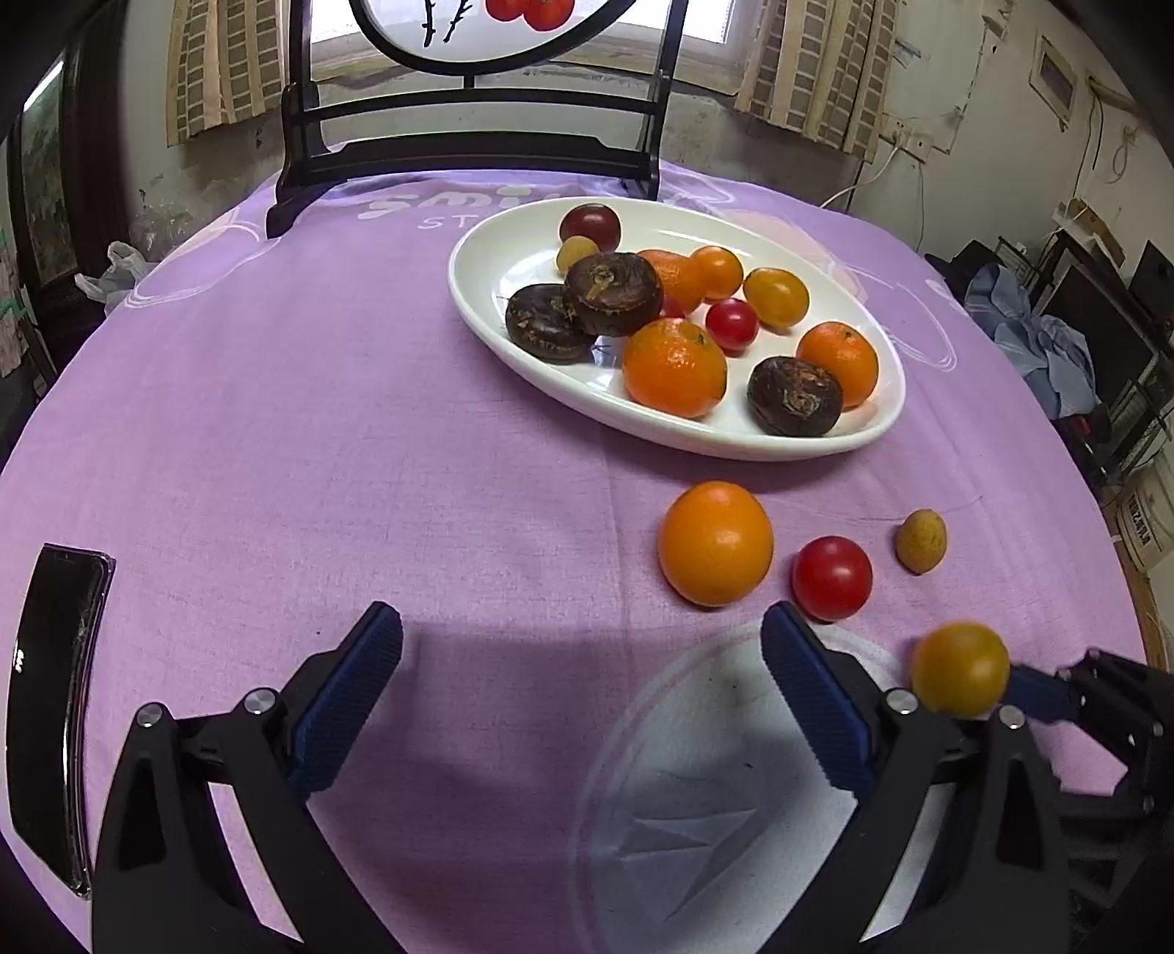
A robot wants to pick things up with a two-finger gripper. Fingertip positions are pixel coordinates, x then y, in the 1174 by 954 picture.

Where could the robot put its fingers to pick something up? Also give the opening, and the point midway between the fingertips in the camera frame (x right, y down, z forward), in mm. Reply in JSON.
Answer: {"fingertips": [[781, 531], [857, 646]], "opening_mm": 54, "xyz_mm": [88, 39, 146]}

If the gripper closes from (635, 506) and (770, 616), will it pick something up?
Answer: Yes

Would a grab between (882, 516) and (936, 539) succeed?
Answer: Yes

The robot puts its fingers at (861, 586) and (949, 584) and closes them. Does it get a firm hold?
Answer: No

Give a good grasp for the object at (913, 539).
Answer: [[871, 552], [949, 548]]

